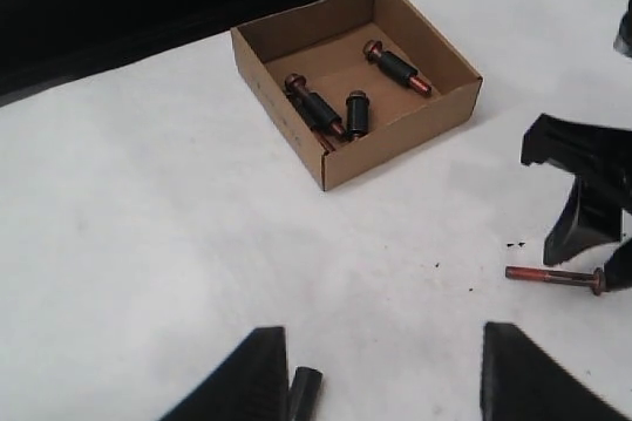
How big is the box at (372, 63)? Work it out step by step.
Actual size ≈ 15.5 cm
Endpoints: (270, 114), (437, 31)
Size in the image = √((437 − 270)² + (114 − 31)²) = 186 px
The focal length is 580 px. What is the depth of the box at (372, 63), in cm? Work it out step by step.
Distance = focal length × actual size ÷ size in the image = 580 × 15.5 ÷ 186 = 48.3 cm
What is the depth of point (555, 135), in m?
0.301
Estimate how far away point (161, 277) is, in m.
0.406
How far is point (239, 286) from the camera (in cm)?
40.6
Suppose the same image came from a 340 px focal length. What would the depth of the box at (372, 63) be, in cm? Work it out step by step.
Distance = focal length × actual size ÷ size in the image = 340 × 15.5 ÷ 186 = 28.3 cm
